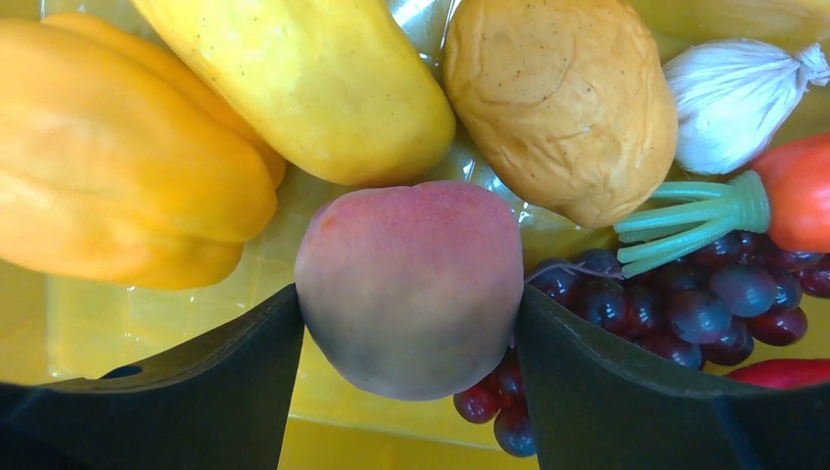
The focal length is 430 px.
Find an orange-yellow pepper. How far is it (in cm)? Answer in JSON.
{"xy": [118, 166], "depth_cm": 10.9}
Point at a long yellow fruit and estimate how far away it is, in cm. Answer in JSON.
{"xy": [312, 78], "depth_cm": 11.6}
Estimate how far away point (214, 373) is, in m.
0.080
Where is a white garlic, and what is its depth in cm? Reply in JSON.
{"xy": [734, 98], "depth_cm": 13.7}
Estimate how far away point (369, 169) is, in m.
0.134
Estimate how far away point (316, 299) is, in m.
0.120
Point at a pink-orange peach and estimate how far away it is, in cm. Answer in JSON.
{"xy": [411, 285], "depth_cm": 11.0}
